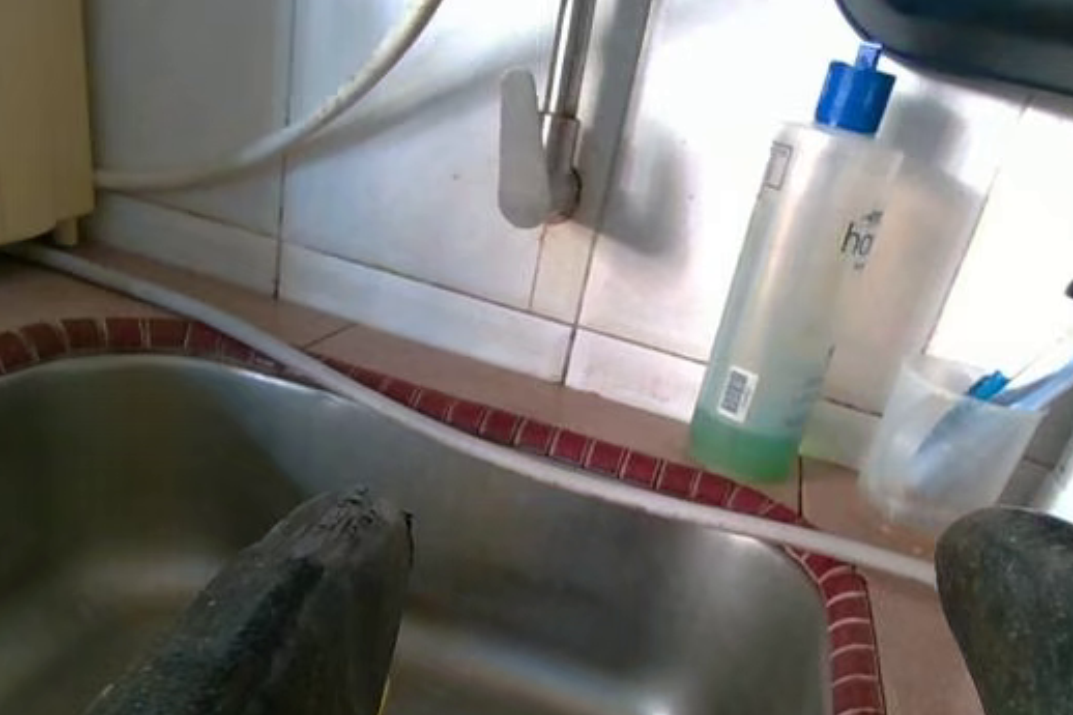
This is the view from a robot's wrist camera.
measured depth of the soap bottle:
38.1 cm
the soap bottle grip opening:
5.6 cm
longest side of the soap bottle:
20.8 cm
